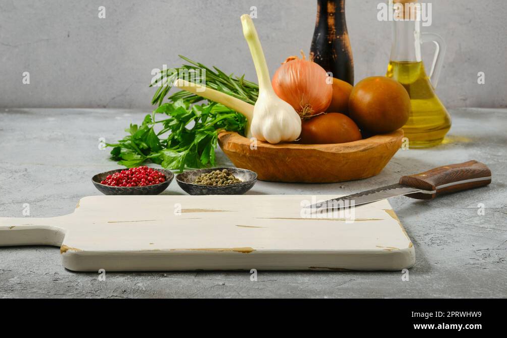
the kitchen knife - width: 0.03 meters
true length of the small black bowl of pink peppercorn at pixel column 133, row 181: 0.09 meters
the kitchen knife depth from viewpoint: 1.20 meters
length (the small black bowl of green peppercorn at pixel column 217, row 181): 0.09 meters
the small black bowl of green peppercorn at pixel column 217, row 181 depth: 1.23 meters
